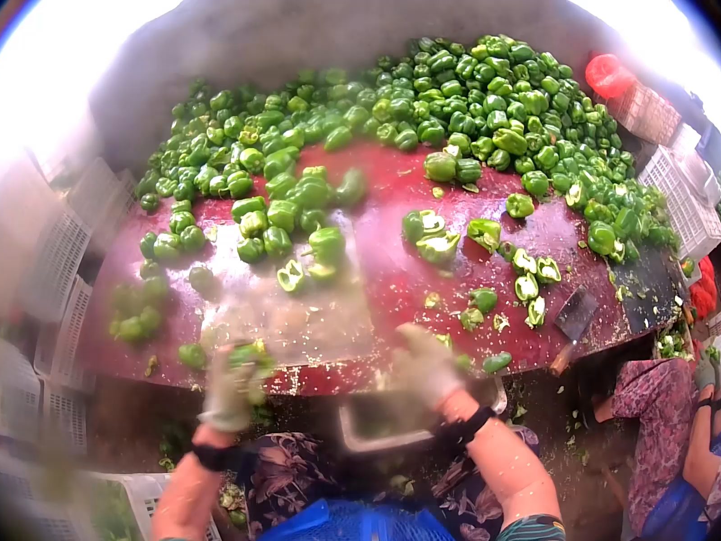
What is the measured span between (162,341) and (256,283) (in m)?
0.315

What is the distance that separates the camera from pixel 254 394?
0.346m

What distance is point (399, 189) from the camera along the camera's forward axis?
30.05 inches

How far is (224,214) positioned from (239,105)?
564mm

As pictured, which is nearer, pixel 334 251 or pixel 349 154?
pixel 334 251

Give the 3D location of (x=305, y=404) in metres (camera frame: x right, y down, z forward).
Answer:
(-0.170, 0.406, 0.765)

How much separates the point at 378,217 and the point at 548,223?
1.641ft

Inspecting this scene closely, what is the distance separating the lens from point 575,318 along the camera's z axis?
51.4 cm

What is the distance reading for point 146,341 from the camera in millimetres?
572

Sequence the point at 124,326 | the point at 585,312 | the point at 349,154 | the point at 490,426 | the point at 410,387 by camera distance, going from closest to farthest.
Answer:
the point at 490,426
the point at 410,387
the point at 585,312
the point at 124,326
the point at 349,154

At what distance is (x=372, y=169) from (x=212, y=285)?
0.567 metres

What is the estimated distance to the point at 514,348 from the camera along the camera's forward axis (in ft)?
1.659

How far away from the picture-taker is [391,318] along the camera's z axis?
0.567 meters

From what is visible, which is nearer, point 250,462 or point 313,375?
point 250,462

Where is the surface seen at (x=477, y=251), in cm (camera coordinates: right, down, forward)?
(29.4, -5.2, 65.8)

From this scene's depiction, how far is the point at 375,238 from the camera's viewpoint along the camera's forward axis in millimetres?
682

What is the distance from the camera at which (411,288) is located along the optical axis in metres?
0.602

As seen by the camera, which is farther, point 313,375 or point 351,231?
point 351,231

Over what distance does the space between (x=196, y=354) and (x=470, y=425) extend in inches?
21.77

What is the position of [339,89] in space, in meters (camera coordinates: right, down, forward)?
(-0.082, -0.719, 0.933)

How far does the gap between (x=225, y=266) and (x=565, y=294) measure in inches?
34.41

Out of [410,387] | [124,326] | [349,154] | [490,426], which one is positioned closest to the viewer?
[490,426]

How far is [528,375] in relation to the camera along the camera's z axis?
0.748 meters
